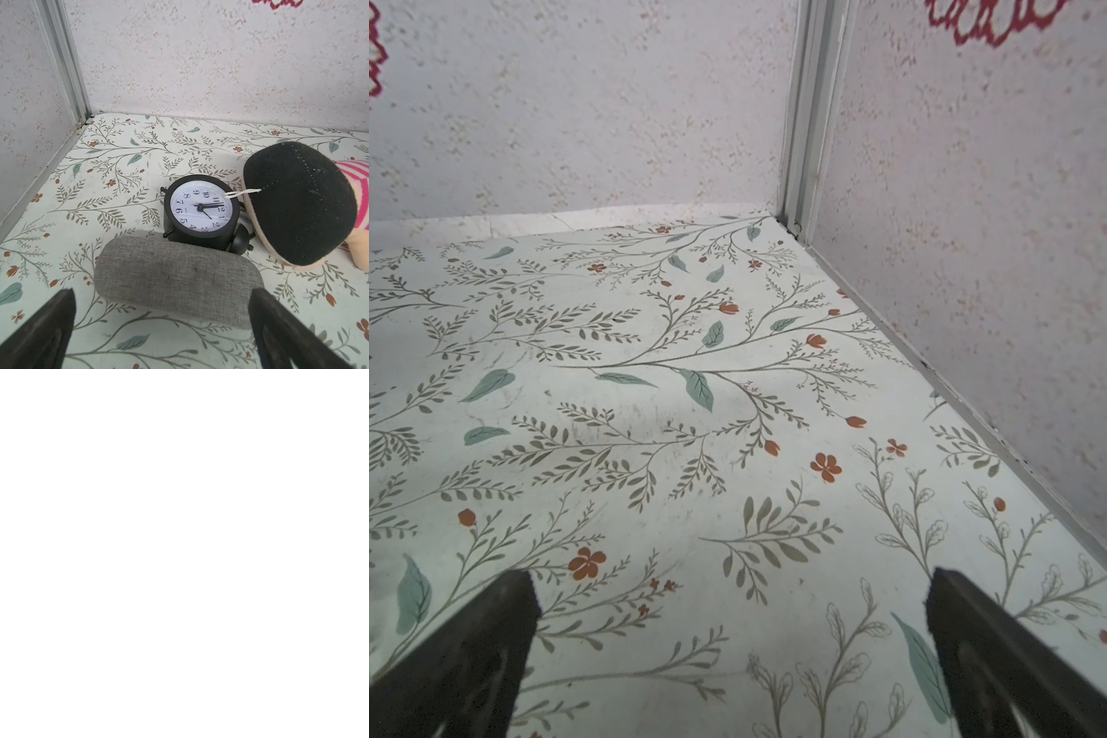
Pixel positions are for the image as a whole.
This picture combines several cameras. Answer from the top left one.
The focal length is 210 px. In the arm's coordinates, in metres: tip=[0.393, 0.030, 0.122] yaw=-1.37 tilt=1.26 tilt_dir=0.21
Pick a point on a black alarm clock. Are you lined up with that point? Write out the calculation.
Black alarm clock: at (201, 207)
Spot straight below the gripper: (173, 347)
Gap right in the image ≈ 0.034 m
Gap up in the image ≈ 0.115 m
Image right, in the arm's axes = (cos(yaw), sin(yaw)) = (cos(-1.37), sin(-1.37)) = (0.199, -0.980)
Image up, in the arm's axes = (-sin(yaw), cos(yaw)) = (0.980, 0.199)
Move = gap right · image right + gap up · image up = 0.034 · (0.199, -0.980) + 0.115 · (0.980, 0.199) = (0.119, -0.010) m
New position = tip + move = (0.393, 0.030) + (0.119, -0.010) = (0.512, 0.020) m
Length of the move = √(0.119² + (-0.010)²) = 0.119 m
Lined up (within 0.02 m)? 0.119 ≥ 0.02, so no
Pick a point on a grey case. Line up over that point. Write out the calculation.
Grey case: at (175, 275)
Spot straight below the gripper: (173, 347)
Gap right in the image ≈ 0.003 m
Gap up in the image ≈ 0.044 m
Image right, in the arm's axes = (cos(yaw), sin(yaw)) = (cos(-1.37), sin(-1.37)) = (0.199, -0.980)
Image up, in the arm's axes = (-sin(yaw), cos(yaw)) = (0.980, 0.199)
Move = gap right · image right + gap up · image up = 0.003 · (0.199, -0.980) + 0.044 · (0.980, 0.199) = (0.044, 0.006) m
New position = tip + move = (0.393, 0.030) + (0.044, 0.006) = (0.437, 0.036) m
Length of the move = √(0.044² + 0.006²) = 0.044 m
Lined up already (within 0.02 m)? 0.044 ≥ 0.02, so no
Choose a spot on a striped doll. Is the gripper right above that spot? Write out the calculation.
Striped doll: at (301, 204)
Spot straight below the gripper: (173, 347)
Gap right in the image ≈ 0.117 m
Gap up in the image ≈ 0.084 m
Image right, in the arm's axes = (cos(yaw), sin(yaw)) = (cos(-1.37), sin(-1.37)) = (0.199, -0.980)
Image up, in the arm's axes = (-sin(yaw), cos(yaw)) = (0.980, 0.199)
Move = gap right · image right + gap up · image up = 0.117 · (0.199, -0.980) + 0.084 · (0.980, 0.199) = (0.106, -0.098) m
New position = tip + move = (0.393, 0.030) + (0.106, -0.098) = (0.499, -0.068) m
Length of the move = √(0.106² + (-0.098)²) = 0.144 m
Lined up (within 0.02 m)? 0.144 ≥ 0.02, so no
